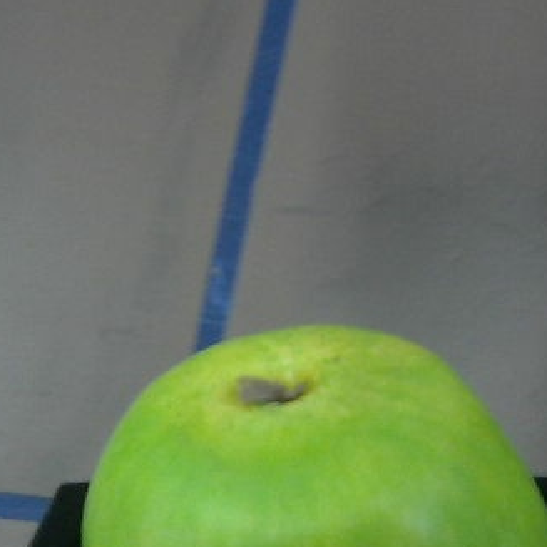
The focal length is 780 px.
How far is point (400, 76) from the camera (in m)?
0.259
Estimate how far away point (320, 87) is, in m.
0.257
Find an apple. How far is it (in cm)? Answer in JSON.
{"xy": [303, 475], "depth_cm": 12.9}
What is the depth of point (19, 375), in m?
0.265
